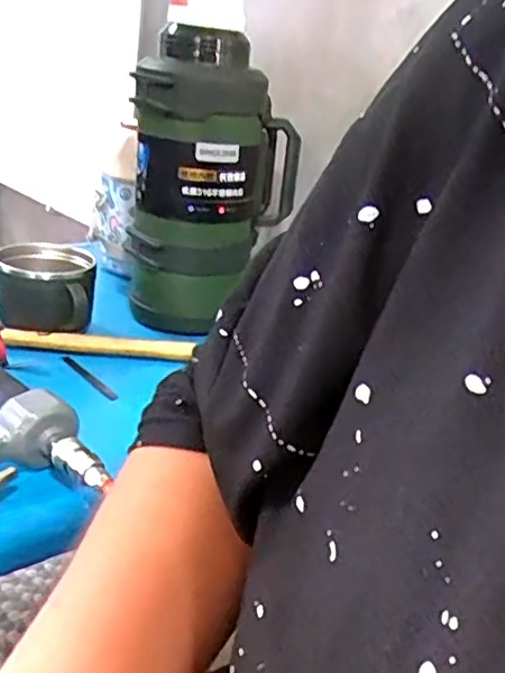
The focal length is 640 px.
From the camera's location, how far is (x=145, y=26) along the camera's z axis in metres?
1.01

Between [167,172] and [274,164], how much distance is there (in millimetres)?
164

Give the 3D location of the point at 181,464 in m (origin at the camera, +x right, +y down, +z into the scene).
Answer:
(-0.032, 0.058, 0.290)

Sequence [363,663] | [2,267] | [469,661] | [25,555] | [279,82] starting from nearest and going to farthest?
[469,661], [363,663], [25,555], [2,267], [279,82]

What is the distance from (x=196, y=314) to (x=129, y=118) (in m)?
1.15

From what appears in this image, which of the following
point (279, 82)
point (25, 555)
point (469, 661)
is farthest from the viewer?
point (279, 82)

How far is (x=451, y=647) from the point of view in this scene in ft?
0.44

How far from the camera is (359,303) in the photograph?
0.22 metres

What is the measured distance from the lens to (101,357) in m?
0.69

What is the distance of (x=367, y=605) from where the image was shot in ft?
0.53

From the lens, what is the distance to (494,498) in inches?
5.67

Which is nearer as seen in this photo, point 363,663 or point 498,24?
point 363,663

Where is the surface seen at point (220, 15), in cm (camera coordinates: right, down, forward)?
(-4.1, -40.9, 83.7)

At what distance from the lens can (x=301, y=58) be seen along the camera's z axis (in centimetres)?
76.2

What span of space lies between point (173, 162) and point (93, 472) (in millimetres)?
377

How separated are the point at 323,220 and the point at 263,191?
1.898 ft

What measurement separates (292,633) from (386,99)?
7.09 inches

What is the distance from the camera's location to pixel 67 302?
2.294 ft

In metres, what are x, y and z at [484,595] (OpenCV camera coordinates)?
(0.050, 0.056, 0.136)

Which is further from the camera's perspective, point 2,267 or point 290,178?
point 290,178

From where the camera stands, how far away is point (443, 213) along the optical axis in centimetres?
19.3

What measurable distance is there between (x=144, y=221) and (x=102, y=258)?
203 mm

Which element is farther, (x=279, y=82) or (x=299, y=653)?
(x=279, y=82)
